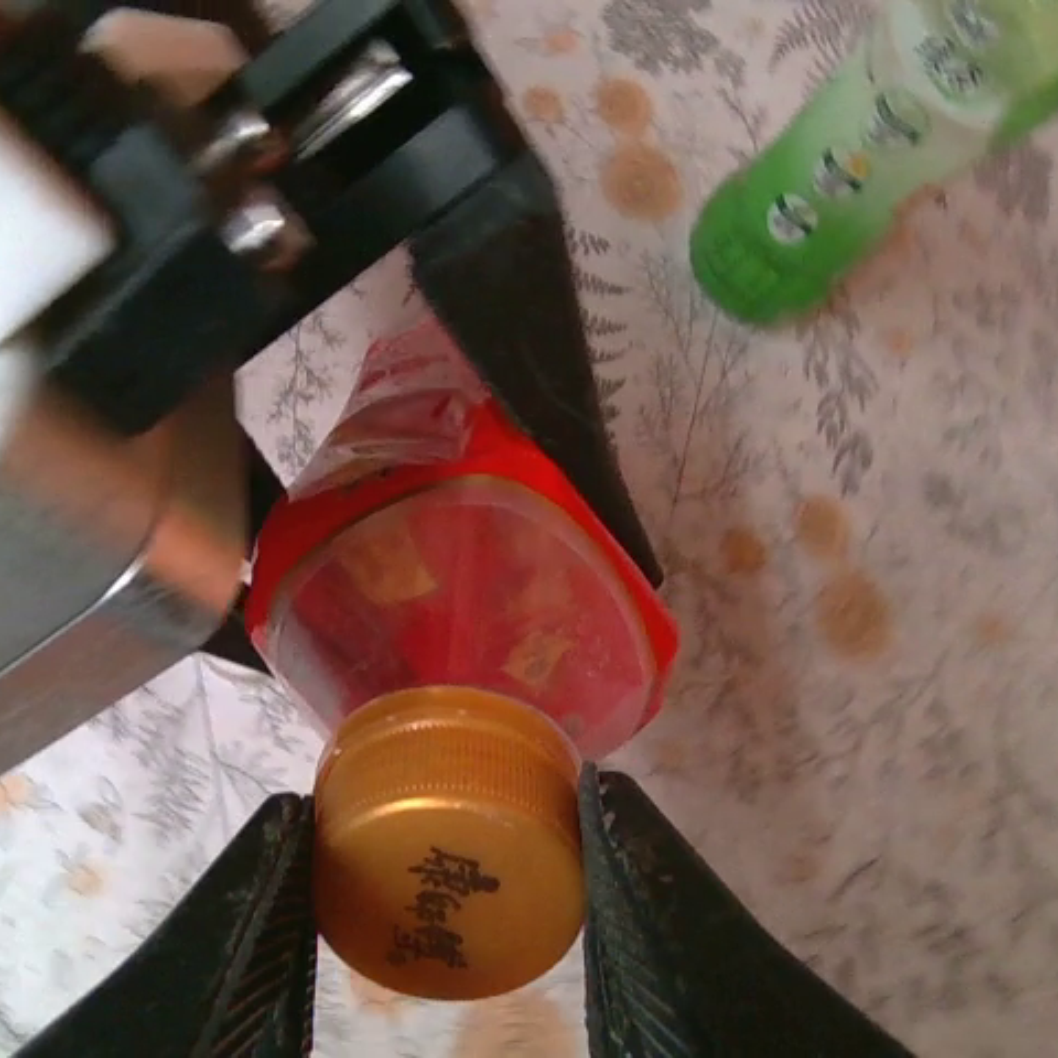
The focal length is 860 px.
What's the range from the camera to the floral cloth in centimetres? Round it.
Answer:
38
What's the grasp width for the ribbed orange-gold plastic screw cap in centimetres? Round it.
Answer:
3
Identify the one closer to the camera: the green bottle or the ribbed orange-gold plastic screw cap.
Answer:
ribbed orange-gold plastic screw cap
